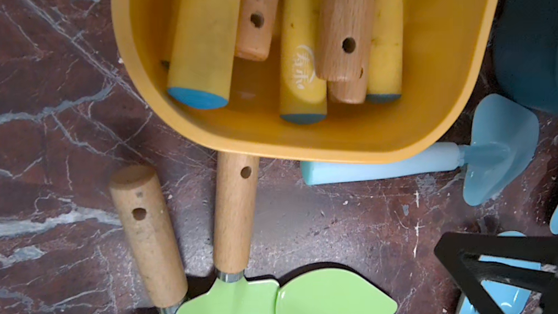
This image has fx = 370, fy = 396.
Would the NumPy slice img[:, img.shape[1] // 2:] include the wooden handle at (x=135, y=188)?
no
Laying a cloth over one half of the frame, left or right, which half leaves the wooden handle at (x=135, y=188) covered?
left
